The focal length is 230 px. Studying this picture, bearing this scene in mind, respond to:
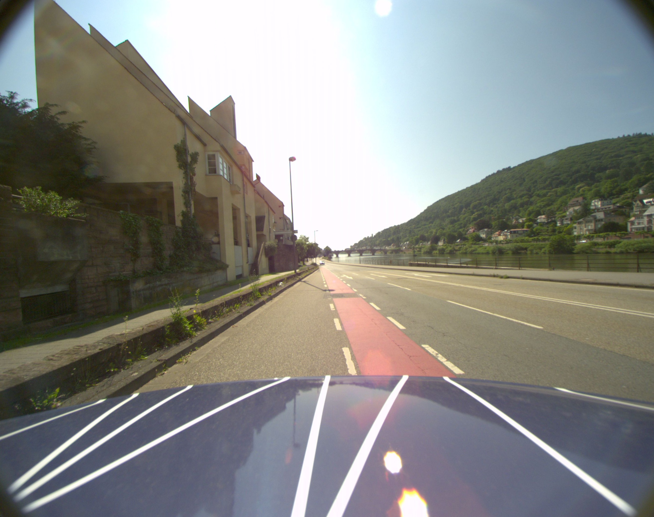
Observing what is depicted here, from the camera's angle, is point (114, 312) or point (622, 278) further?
point (622, 278)

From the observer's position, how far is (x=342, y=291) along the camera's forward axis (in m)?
11.5

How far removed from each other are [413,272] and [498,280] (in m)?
10.9

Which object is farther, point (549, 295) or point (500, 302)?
point (549, 295)

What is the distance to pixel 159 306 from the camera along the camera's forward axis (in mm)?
8117

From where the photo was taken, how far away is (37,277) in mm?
4954

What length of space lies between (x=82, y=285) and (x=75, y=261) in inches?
37.6

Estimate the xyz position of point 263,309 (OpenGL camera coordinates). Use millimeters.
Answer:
(-2309, -1699, -8113)

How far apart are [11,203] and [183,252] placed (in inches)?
254

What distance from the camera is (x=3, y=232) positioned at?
457cm

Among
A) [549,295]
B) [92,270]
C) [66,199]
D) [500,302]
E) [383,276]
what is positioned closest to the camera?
[92,270]

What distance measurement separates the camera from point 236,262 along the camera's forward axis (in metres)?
17.4

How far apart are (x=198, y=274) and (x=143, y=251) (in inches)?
105

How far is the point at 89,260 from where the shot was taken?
6403 millimetres

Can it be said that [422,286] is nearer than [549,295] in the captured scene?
No

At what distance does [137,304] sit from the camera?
7.27 metres

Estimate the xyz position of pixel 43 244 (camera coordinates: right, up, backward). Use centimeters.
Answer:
(-615, 35, -495)

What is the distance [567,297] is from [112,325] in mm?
14636

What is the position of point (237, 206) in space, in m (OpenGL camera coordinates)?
(-7.26, 4.31, -18.30)

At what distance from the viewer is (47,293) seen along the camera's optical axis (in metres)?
5.46

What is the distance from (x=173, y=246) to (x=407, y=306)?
414 inches

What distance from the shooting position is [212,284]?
42.5 ft

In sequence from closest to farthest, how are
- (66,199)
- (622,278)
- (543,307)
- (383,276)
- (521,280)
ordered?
(543,307) → (66,199) → (622,278) → (521,280) → (383,276)
